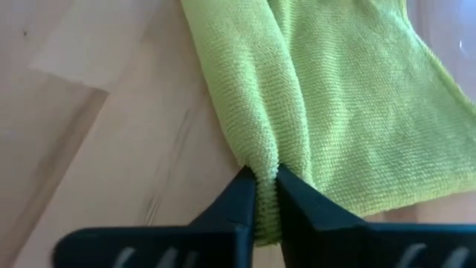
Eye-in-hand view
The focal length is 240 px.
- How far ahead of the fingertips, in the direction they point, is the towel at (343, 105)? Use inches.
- approximately 0.9 inches
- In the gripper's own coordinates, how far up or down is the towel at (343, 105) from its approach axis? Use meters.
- up: 0.027 meters
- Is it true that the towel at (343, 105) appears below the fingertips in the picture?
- no
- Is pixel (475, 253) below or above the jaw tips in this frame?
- below
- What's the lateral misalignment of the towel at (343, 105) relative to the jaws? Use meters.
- right: 0.041 meters
